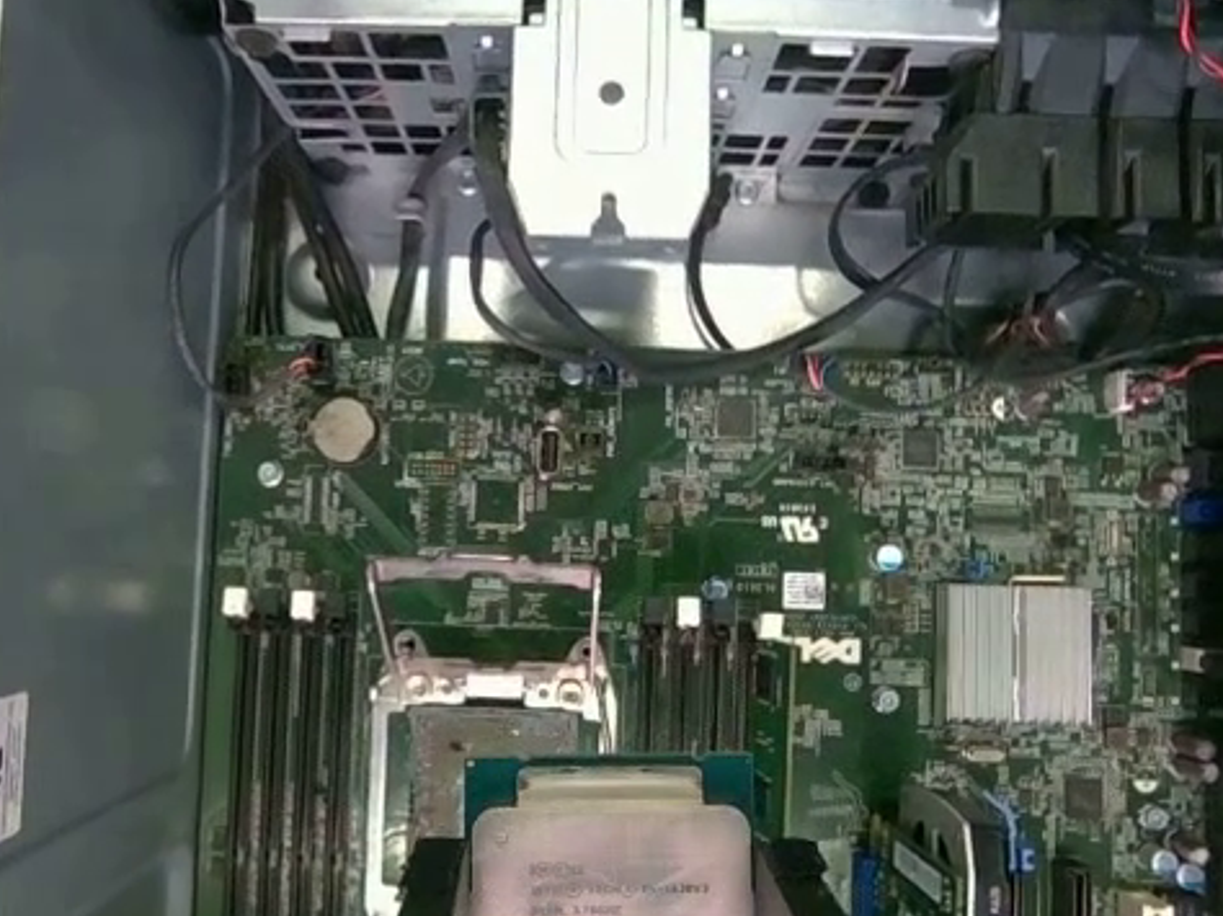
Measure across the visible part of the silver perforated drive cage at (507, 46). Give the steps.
True span ≈ 18.7 cm
Edge pixels: (238, 46), (979, 46)
Span in pixels = 979 − 238 = 741 px
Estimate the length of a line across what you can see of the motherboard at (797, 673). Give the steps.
True span ≈ 30.2 cm
Edge pixels: (211, 659), (1186, 683)
Span in pixels = √((1186 − 211)² + (683 − 659)²) = 975 px
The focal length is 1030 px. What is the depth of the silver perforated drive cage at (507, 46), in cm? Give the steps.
Distance from the camera = focal length × true span ÷ span in pixels = 1030 × 18.7 ÷ 741 = 26.0 cm
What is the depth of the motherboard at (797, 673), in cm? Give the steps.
Distance from the camera = focal length × true span ÷ span in pixels = 1030 × 30.2 ÷ 975 = 31.9 cm
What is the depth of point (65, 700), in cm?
23.6
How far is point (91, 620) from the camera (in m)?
0.247
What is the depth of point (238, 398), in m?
0.310
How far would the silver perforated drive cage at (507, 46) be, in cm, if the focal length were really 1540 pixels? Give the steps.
Distance from the camera = focal length × true span ÷ span in pixels = 1540 × 18.7 ÷ 741 = 38.9 cm
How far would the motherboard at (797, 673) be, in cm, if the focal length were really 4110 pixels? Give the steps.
Distance from the camera = focal length × true span ÷ span in pixels = 4110 × 30.2 ÷ 975 = 127.3 cm
